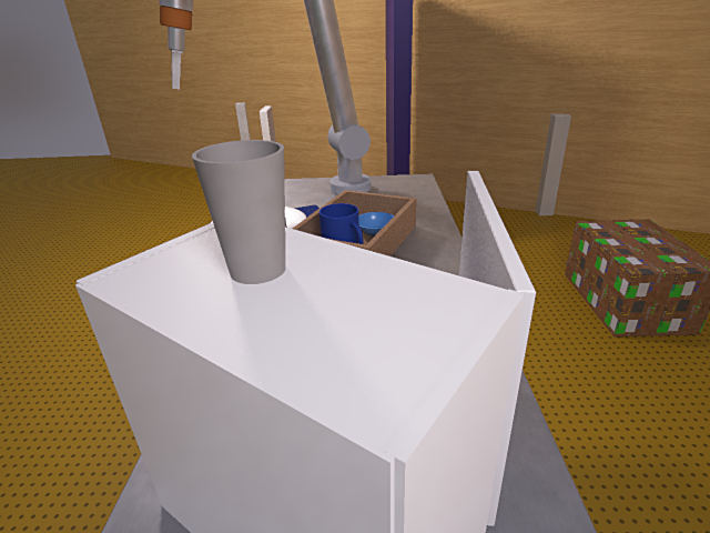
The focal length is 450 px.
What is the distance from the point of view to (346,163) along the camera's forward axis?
53.75 inches

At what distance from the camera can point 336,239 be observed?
0.985 meters

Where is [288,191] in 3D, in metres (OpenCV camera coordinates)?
(-0.211, -0.240, 1.450)

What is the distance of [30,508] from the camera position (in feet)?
4.751

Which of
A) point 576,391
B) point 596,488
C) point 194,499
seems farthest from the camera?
point 576,391

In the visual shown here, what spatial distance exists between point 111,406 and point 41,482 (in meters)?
0.345

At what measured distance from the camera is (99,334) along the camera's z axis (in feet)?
1.282

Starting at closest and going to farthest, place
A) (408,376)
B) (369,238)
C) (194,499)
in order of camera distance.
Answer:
(408,376), (194,499), (369,238)

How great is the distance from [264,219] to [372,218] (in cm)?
84.3

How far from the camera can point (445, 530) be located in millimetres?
317

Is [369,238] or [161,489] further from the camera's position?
[369,238]

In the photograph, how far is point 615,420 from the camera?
166.2 centimetres

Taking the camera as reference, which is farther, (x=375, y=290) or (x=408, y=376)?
(x=375, y=290)

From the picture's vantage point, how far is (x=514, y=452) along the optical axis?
0.559 meters

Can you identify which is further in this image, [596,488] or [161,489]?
[596,488]

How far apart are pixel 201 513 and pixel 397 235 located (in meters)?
0.732

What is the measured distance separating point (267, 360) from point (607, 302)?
2219 millimetres

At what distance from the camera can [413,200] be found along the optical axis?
112.4cm

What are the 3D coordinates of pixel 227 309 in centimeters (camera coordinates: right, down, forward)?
(-9.3, 3.1, 33.3)

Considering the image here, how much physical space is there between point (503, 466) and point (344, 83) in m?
1.091

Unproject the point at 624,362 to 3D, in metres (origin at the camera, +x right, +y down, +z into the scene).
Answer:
(1.146, 0.409, 1.929)

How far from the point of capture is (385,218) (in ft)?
3.805

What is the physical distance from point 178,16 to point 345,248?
94.2cm
